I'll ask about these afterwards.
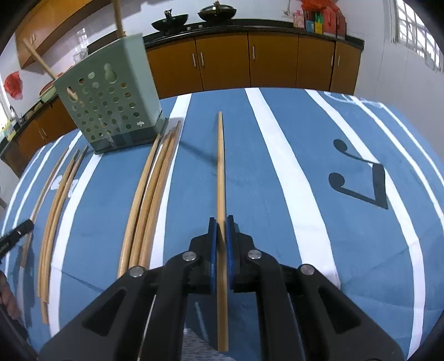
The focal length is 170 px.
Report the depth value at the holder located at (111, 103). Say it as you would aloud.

sixteen centimetres

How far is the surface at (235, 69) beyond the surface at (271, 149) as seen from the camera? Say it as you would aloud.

ninety-two centimetres

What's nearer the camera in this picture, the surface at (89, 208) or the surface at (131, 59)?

the surface at (131, 59)

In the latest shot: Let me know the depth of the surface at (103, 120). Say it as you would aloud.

eighteen centimetres

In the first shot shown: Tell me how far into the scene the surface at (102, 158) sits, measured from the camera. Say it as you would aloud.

twenty-one centimetres

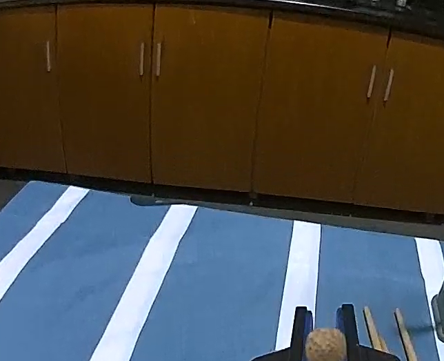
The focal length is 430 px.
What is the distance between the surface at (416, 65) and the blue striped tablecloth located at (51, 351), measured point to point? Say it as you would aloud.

one hundred thirty-three centimetres

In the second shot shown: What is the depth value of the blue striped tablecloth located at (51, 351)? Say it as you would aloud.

twenty-nine centimetres

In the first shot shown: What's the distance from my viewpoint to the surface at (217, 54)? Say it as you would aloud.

one hundred centimetres

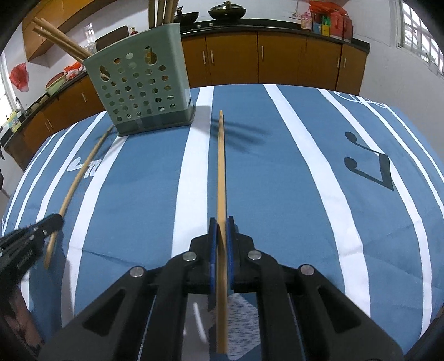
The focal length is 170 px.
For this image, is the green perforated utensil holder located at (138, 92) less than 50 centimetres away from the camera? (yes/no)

yes

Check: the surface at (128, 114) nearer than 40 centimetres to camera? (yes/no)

yes

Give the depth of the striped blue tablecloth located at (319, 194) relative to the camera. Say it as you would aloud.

fourteen centimetres

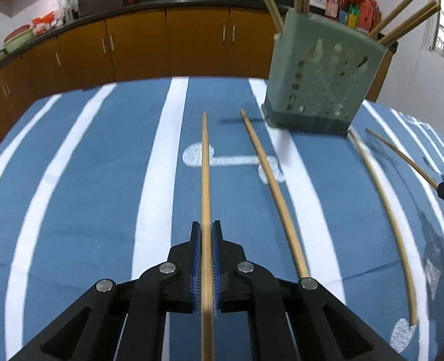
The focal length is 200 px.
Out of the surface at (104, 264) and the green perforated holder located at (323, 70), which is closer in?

the surface at (104, 264)

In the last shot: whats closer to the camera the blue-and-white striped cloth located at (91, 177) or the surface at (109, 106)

the blue-and-white striped cloth located at (91, 177)

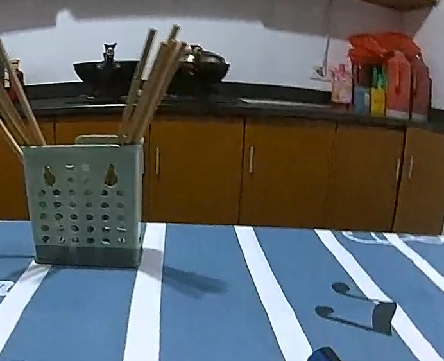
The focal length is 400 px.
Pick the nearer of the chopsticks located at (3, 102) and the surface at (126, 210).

the chopsticks located at (3, 102)

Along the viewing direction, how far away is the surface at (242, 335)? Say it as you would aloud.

thirty-three centimetres

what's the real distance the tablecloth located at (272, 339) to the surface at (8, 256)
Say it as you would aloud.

thirty-four centimetres

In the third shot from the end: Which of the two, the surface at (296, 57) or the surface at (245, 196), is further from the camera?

the surface at (296, 57)

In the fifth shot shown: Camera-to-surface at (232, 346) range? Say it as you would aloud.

thirty-two centimetres

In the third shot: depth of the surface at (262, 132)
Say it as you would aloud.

twenty-one centimetres

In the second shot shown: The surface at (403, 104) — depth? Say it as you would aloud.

one hundred thirty-three centimetres

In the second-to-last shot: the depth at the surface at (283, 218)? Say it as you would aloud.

sixteen centimetres

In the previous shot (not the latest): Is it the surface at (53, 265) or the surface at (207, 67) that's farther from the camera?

the surface at (207, 67)

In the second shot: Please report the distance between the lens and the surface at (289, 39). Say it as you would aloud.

one hundred twenty-nine centimetres

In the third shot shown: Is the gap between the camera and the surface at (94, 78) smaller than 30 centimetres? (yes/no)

yes

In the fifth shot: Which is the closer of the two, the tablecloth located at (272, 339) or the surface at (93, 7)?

the tablecloth located at (272, 339)

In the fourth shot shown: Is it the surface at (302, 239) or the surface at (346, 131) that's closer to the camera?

the surface at (302, 239)

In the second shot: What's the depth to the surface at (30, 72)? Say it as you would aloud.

one hundred forty-eight centimetres

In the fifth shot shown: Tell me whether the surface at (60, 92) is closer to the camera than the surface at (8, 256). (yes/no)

no

